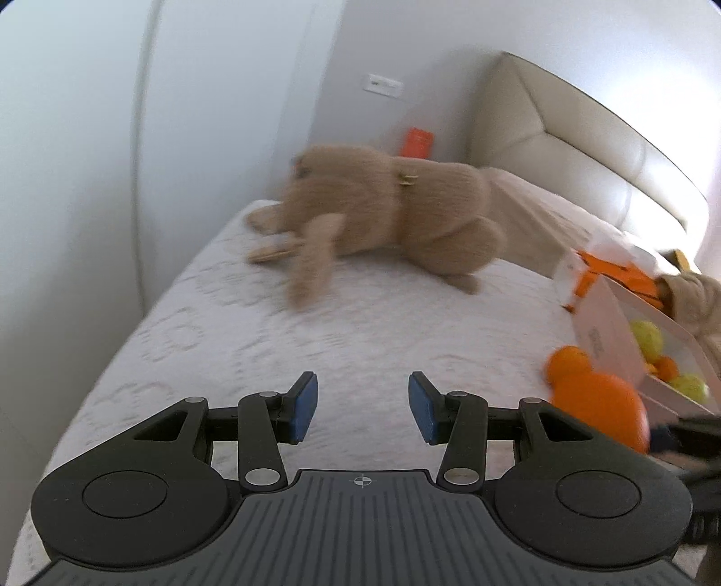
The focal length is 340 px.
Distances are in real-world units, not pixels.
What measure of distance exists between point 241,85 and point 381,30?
1.02 meters

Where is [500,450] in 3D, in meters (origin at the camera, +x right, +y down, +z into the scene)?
(0.084, 0.092, 0.176)

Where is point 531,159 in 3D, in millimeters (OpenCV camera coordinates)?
(760, -619, 1286)

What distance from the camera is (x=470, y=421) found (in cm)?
8.4

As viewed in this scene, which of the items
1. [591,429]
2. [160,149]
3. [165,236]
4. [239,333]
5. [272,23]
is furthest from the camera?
[272,23]

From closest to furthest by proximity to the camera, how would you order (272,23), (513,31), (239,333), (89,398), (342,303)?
1. (89,398)
2. (239,333)
3. (342,303)
4. (272,23)
5. (513,31)

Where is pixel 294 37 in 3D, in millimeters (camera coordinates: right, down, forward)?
(-209, -804, 800)

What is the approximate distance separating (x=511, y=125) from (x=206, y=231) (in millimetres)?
1282

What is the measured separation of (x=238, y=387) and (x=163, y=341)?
0.06m

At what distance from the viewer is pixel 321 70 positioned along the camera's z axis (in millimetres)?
1275

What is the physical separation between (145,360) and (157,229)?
45.6 centimetres

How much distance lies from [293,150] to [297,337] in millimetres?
1331

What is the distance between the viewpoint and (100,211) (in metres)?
0.35

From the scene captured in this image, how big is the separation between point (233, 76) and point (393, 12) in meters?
1.11

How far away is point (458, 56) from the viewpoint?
1233mm

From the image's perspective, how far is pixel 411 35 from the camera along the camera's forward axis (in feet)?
3.96

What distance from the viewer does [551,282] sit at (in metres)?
0.43

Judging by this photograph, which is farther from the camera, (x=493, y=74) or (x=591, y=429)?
(x=493, y=74)

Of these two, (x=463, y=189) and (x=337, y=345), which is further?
(x=463, y=189)

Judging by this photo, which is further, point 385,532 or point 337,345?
point 337,345

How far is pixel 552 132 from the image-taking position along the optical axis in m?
1.25

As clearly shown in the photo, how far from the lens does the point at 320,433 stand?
0.17 metres

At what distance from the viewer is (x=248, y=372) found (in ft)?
0.61
